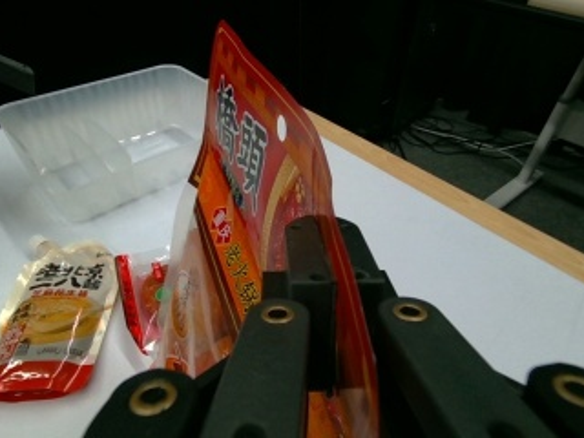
The spot at x=544, y=83 is at a depth of 1.869 metres.
The z-distance from the camera to the spot at x=219, y=126 is 0.168 metres.
From the camera's viewpoint, the farther of the spot at x=557, y=188 and the spot at x=318, y=238 is the spot at x=557, y=188.
